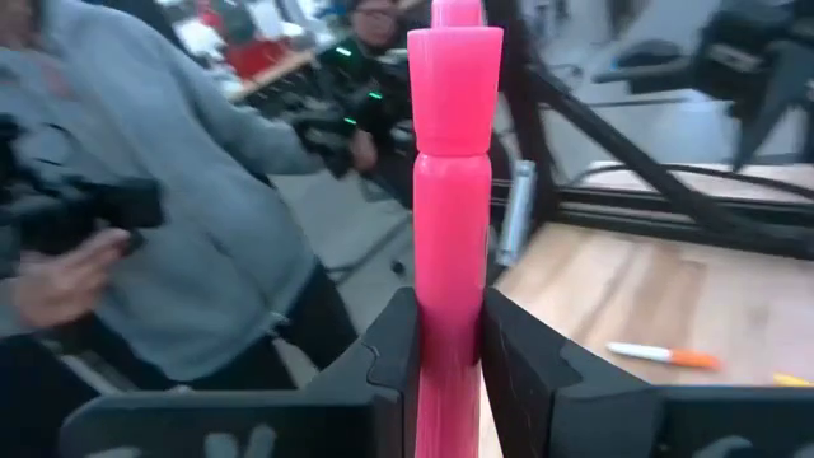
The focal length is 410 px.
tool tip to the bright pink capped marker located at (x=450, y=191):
3.5 cm.
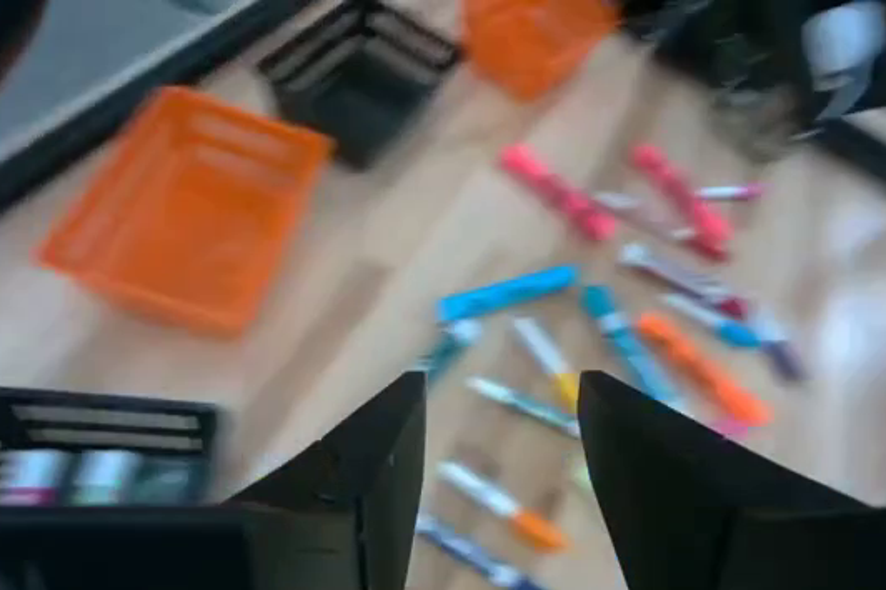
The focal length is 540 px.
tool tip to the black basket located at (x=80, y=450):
27.2 cm.
